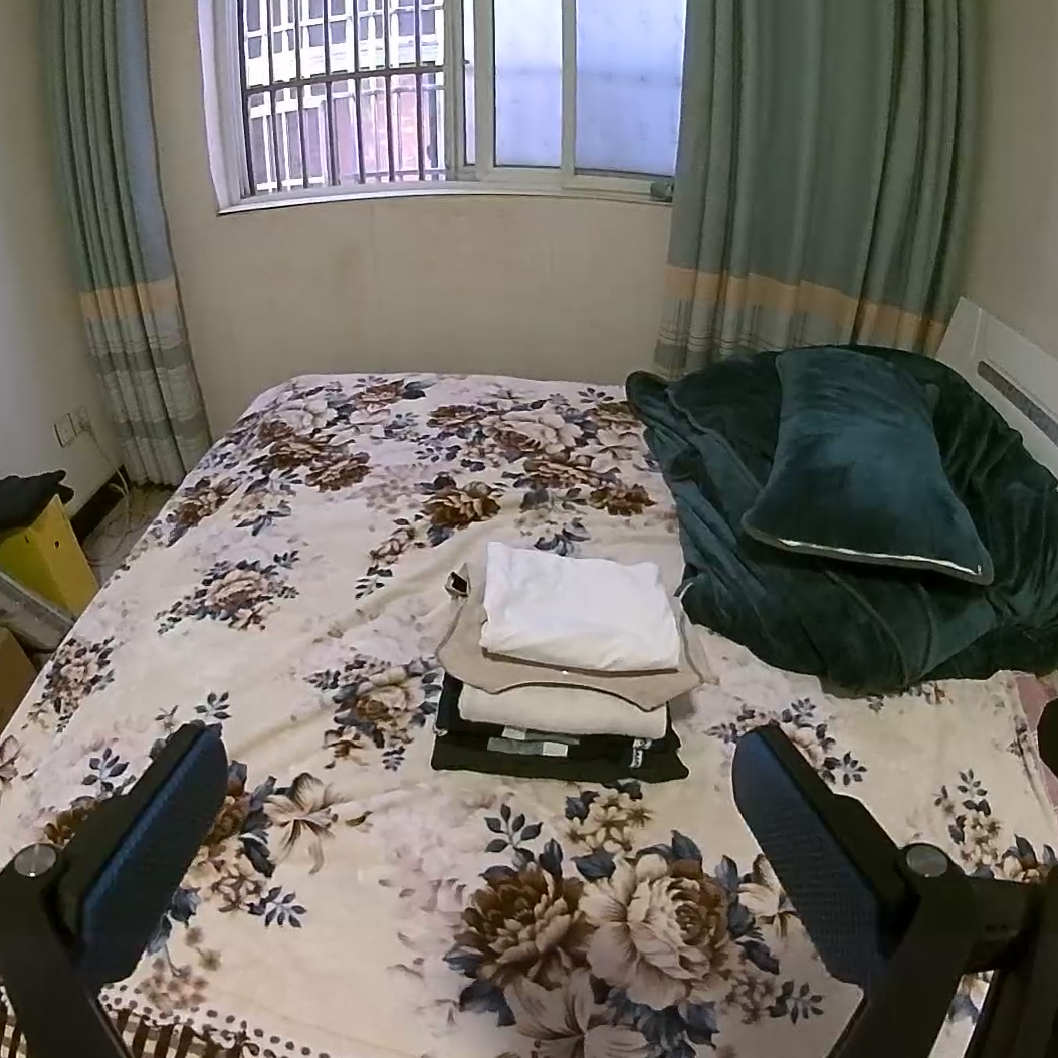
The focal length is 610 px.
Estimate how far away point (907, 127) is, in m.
1.052
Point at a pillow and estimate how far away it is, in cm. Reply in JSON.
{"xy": [859, 488], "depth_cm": 81.2}
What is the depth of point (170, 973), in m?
0.488
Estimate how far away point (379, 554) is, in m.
1.055
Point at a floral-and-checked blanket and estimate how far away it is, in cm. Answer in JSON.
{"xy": [396, 961], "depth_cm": 53.7}
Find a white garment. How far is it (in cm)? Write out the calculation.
Pixel: (558, 611)
Edges: (485, 598), (677, 625)
Apparent span = √((677 − 485)² + (625 − 598)²) = 194 px
Real span ≈ 23.6 cm
Depth = focal length × real span ÷ apparent span = 610 × 23.6 ÷ 194 = 74.2 cm
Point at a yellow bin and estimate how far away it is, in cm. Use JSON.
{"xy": [44, 552], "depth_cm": 136.7}
